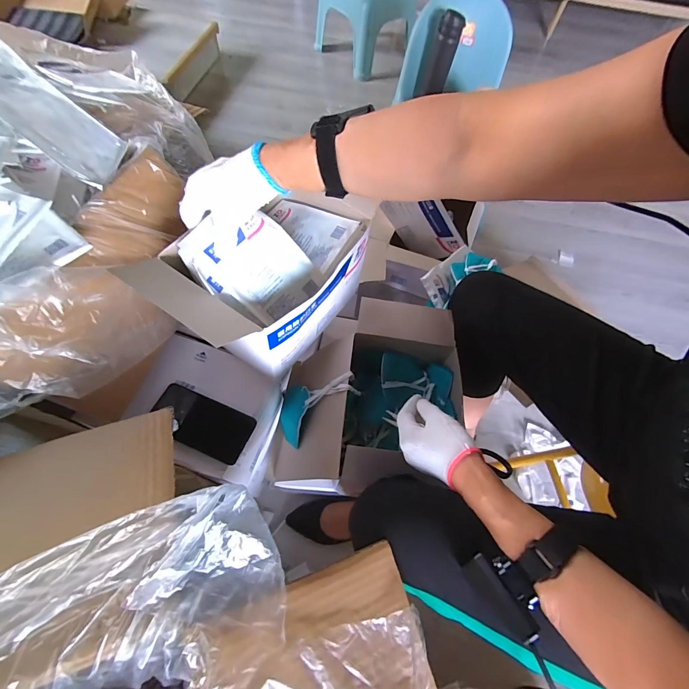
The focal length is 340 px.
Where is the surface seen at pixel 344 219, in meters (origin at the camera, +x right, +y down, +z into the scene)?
(0.000, -0.207, 0.567)

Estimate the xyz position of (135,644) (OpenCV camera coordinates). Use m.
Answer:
(-0.158, 0.226, 0.258)

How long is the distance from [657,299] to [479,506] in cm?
135.2

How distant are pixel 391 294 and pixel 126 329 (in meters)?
0.838

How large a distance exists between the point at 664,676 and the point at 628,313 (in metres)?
1.343

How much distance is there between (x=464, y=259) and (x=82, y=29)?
6.114ft

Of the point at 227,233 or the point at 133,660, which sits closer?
the point at 133,660

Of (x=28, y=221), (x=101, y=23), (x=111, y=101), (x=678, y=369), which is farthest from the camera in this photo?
(x=101, y=23)

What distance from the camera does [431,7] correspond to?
100.1 centimetres

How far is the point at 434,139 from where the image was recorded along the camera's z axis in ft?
0.971

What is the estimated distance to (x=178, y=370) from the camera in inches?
23.30

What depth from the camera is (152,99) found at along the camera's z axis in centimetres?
62.9

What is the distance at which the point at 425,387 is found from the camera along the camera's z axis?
2.270 feet

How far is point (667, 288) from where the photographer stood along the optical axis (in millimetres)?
1202

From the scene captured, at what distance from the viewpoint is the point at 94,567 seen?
273 mm

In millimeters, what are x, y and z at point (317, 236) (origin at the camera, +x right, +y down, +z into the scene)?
(-45, -179, 568)

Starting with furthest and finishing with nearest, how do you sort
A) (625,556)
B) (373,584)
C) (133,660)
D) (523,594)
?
1. (625,556)
2. (373,584)
3. (523,594)
4. (133,660)

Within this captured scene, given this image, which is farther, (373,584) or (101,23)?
(101,23)

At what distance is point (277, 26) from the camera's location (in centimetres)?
205.9

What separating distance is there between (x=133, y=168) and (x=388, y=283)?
2.580 feet

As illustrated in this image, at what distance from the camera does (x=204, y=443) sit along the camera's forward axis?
20.63 inches

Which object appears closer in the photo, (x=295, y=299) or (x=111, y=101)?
(x=295, y=299)

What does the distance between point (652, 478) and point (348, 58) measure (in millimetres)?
2351
